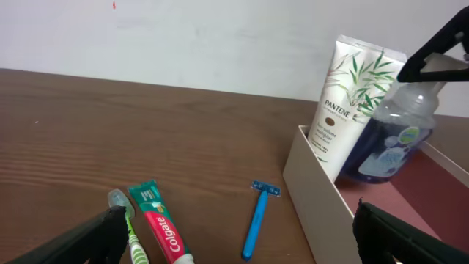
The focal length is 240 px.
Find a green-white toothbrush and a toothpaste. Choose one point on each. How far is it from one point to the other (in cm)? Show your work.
Green-white toothbrush: at (118, 199), depth: about 26.1 cm
Toothpaste: at (145, 194), depth: about 28.5 cm
Gap in the image plane: about 2.1 cm
Depth gap = 28.5 - 26.1 = 2.4 cm
Total distance = sqrt(gap in the image plane^2 + depth gap^2) = sqrt(2.1^2 + 2.4^2) = 3.2 cm
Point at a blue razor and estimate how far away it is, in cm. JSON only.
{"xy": [267, 189], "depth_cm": 33.4}
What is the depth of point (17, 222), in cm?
24.6
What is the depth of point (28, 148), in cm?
33.9
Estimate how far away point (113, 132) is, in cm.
40.0
